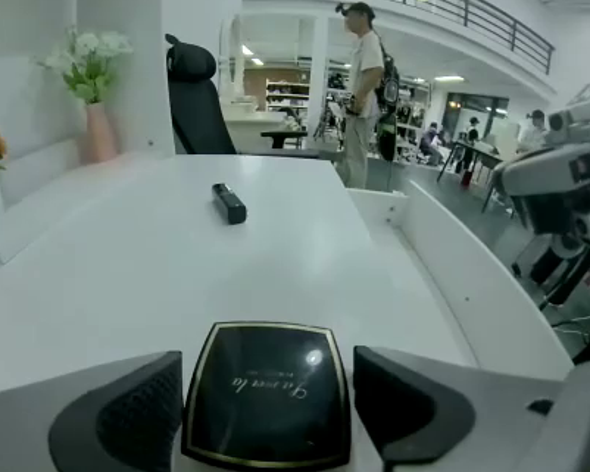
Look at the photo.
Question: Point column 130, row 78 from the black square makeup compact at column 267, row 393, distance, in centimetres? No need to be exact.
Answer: 60 centimetres

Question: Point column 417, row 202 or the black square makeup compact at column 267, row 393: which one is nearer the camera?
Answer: the black square makeup compact at column 267, row 393

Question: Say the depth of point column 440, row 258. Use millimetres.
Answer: 364 millimetres

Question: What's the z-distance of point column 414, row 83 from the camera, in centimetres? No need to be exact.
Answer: 395 centimetres

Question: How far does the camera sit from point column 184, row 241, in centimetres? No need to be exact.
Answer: 18 centimetres

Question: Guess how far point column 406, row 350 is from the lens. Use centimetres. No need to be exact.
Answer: 13 centimetres

